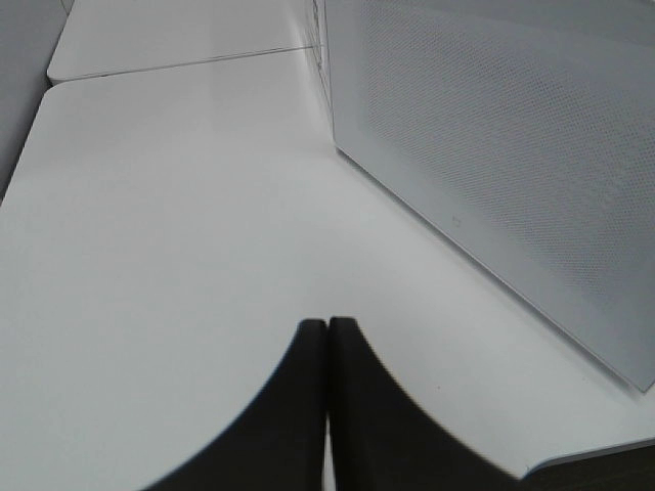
Query: So how far away from us is point (187, 192) in this picture?
Result: It's roughly 53.4 cm from the lens.
Query: Taking depth into account, what's the distance between point (187, 192) and point (481, 346)?
Result: I'd say 32.8 cm.
Query: From this vantage point, how far off is point (481, 346)?
Result: The depth is 38.8 cm.
Query: Camera distance of point (399, 116)?
Result: Approximately 42.2 cm.
Query: Which of point (45, 436) and point (279, 57) is the camera farther from?
Result: Point (279, 57) is further.
Query: Give the depth of point (452, 199) relative to the camera.
Result: It's roughly 41.7 cm from the lens.
Query: what is distance of point (191, 330) to the camera
Result: The camera is 42.0 cm from point (191, 330).
